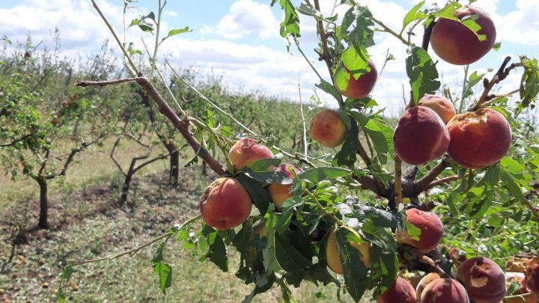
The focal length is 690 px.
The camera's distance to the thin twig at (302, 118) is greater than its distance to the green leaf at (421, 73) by 0.296 metres.
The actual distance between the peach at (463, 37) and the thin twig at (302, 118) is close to 0.336 metres.
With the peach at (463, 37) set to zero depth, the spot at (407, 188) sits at 0.156 metres.
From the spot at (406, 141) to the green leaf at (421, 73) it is 0.075 metres.
